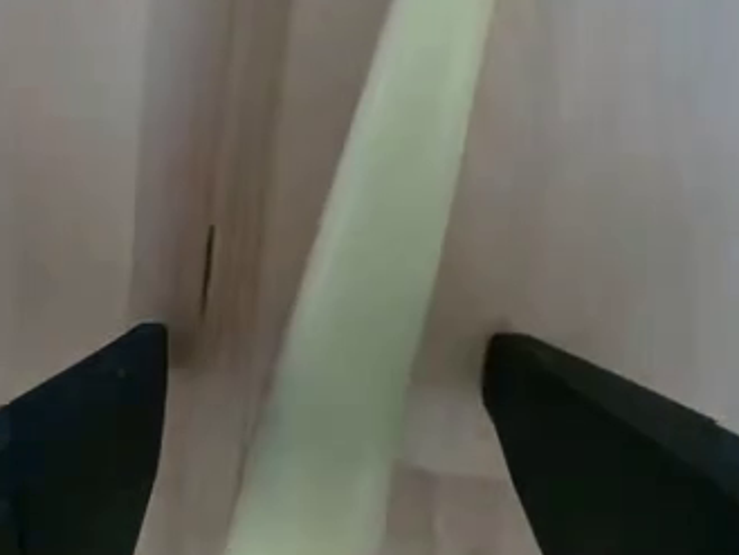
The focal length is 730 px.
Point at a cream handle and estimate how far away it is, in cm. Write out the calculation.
Position in the image: (308, 524)
Edge pixels: (321, 222), (441, 252)
Span in pixels = √((441 − 321)² + (252 − 222)²) = 124 px
Real span ≈ 1.6 cm
Distance = focal length × real span ÷ span in pixels = 730 × 1.6 ÷ 124 = 9.4 cm
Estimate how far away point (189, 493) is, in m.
0.109
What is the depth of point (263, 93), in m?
0.094
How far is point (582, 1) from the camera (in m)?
0.088
